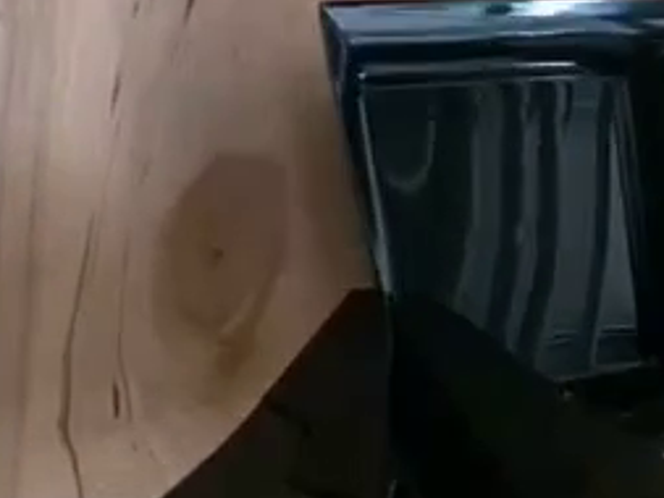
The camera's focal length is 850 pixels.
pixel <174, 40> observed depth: 11.0 cm
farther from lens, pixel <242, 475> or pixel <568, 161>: pixel <568, 161>
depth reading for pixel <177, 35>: 11.0 cm
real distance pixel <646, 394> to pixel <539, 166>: 3.5 cm
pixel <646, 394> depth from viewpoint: 12.2 cm
